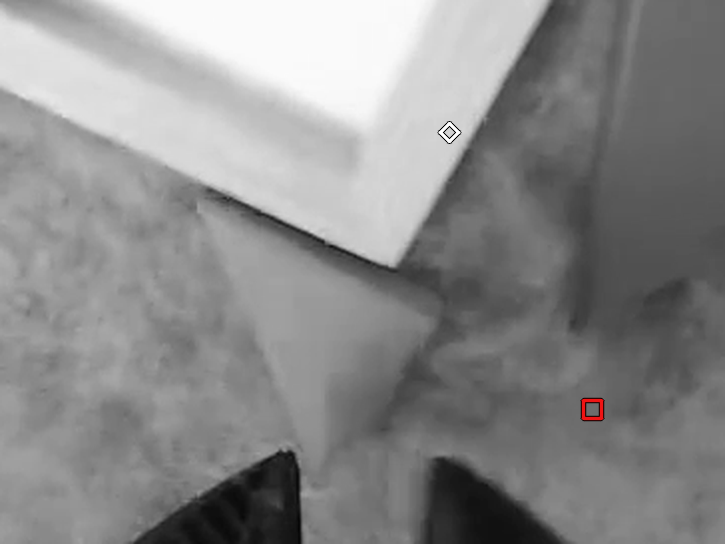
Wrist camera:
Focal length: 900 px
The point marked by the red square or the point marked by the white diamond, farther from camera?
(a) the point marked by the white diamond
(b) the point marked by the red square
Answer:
(b)
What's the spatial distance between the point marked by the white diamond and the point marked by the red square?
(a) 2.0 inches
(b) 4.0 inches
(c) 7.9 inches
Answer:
(a)
